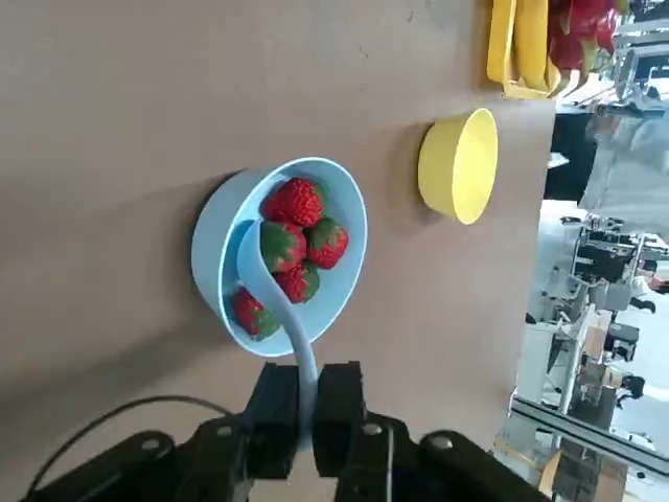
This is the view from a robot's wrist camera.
What distance separates the blue bowl @ (210, 263) from the camera? A rough figure will do. Tell me briefly.
Answer: Looks like 8 in.
Which lies at a shorter distance from the camera: the point at (450, 322) or the point at (291, 76)? Answer in a sentence.
Answer: The point at (291, 76) is closer to the camera.
If I drew a straight line from the point at (270, 96) to the blue bowl @ (210, 263), how long would it be? A rough figure will do. Answer in a sentence.
Answer: The distance is about 5 in.
i need the depth for the point at (617, 356)
A rough figure will do. Tell me briefly.
Answer: About 96 in.
Depth reading at the point at (13, 303)? A rough figure will do. Answer in a sentence.
Answer: It's about 7 in away.
Need depth of the point at (46, 283) from the camera. A rough figure will do. Tell me briefly.
Answer: 7 in, roughly.
What's the straight distance from the point at (13, 303) over to the point at (450, 322)? A rough figure will do. Tell me briefly.
Answer: 20 in
